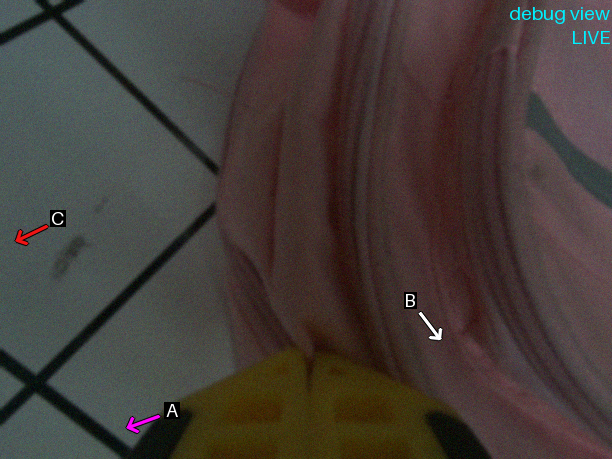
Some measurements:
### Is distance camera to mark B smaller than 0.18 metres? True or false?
true

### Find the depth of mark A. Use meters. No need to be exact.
0.13 metres

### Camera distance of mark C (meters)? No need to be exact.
0.13 metres

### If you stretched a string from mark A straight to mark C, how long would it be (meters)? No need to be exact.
0.08 metres

